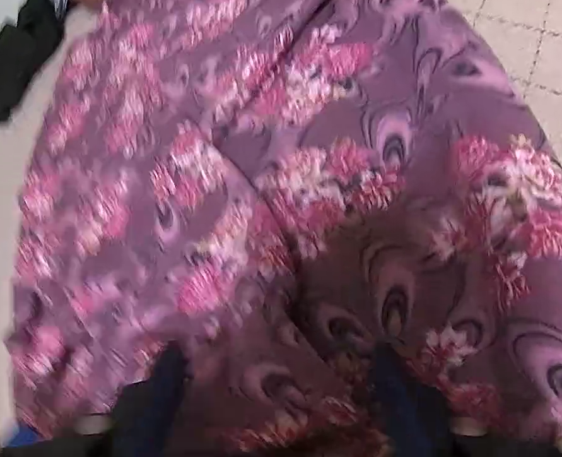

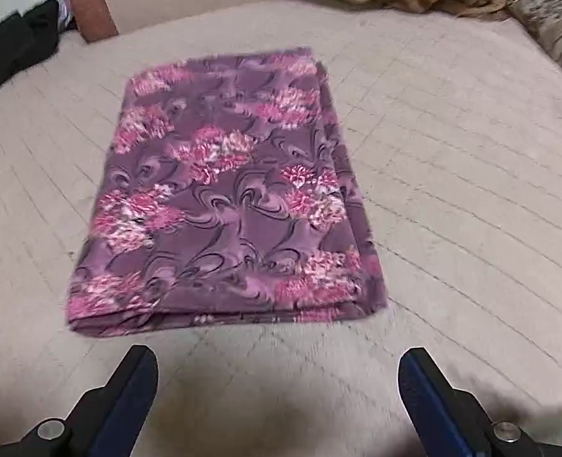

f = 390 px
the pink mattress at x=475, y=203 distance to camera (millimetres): 281
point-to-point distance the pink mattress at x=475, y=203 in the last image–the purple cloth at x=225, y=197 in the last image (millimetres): 193
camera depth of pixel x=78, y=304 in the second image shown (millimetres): 241
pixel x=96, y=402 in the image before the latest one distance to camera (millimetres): 212
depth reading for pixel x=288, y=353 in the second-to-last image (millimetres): 145
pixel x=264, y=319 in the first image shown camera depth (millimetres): 154
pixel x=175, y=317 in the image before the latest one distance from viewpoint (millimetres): 184
